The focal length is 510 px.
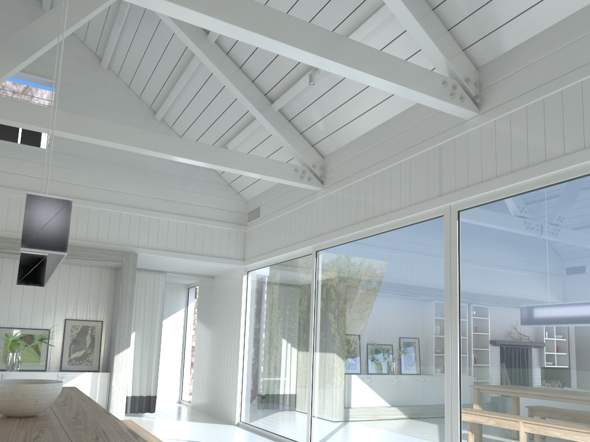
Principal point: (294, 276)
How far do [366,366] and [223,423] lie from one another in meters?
3.59

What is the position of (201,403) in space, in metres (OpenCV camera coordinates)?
(-1.65, 2.26, 9.01)

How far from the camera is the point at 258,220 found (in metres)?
7.61

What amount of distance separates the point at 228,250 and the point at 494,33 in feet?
16.3

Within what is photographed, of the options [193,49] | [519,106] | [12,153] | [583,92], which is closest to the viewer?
[583,92]

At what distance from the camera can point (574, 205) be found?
3.30 meters

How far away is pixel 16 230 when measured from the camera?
6463 millimetres

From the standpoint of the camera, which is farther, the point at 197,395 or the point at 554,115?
the point at 197,395

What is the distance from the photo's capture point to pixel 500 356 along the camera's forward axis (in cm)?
368

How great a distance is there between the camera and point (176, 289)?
10531 millimetres

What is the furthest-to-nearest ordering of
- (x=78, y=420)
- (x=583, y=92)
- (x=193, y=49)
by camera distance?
(x=193, y=49) → (x=583, y=92) → (x=78, y=420)

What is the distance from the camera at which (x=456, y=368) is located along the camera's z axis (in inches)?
158

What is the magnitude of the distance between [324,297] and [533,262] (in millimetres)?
2701

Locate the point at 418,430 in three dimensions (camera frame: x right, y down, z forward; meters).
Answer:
(1.05, 1.31, 4.33)

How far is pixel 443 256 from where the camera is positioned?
4.27 metres

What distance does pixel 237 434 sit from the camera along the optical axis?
22.5ft

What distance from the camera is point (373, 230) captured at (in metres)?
5.13

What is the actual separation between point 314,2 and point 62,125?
100 inches

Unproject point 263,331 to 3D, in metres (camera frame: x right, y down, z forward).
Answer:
(-0.45, 0.79, 7.26)

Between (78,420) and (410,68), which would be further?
(410,68)

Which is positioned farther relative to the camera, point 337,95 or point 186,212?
point 186,212

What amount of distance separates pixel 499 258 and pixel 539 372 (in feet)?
2.86

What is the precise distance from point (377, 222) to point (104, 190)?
4.05m
